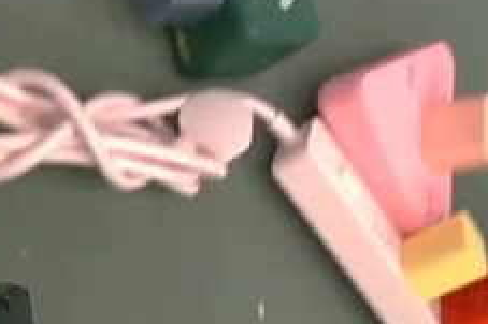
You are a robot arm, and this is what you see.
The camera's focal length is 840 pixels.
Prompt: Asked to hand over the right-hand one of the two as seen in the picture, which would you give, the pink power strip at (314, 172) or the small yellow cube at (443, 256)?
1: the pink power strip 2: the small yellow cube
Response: 2

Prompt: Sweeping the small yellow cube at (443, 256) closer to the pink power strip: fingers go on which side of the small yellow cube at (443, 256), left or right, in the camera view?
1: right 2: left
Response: 1

